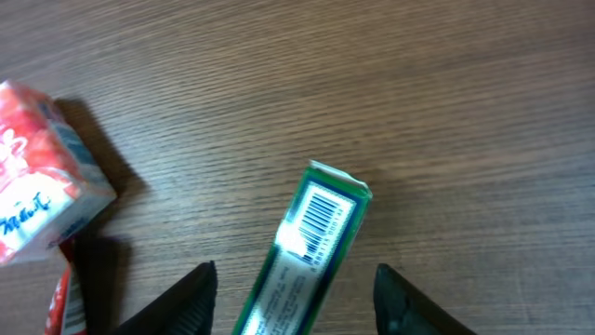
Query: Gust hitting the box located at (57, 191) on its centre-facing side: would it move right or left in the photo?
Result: Left
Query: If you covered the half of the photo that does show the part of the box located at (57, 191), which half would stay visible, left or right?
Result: Right
